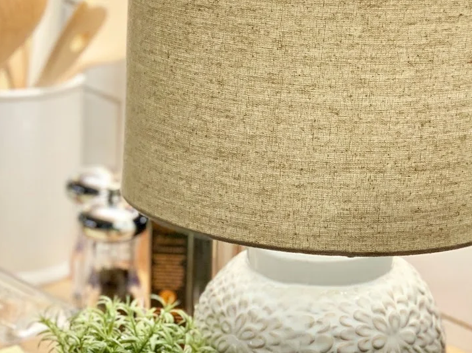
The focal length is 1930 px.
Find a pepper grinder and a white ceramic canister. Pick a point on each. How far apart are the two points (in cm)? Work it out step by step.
Pepper grinder: pixel (84, 199), depth ≈ 153.8 cm
White ceramic canister: pixel (4, 168), depth ≈ 160.9 cm
Gap in the image plane ≈ 7.3 cm
Depth gap = 160.9 - 153.8 = 7.1 cm
Straight-line distance = √(gap in the image plane² + depth gap²) = √(7.3² + 7.1²) = 10.2 cm
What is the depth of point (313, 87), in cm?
115.8
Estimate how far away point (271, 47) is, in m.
1.158
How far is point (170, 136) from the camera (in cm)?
121.6
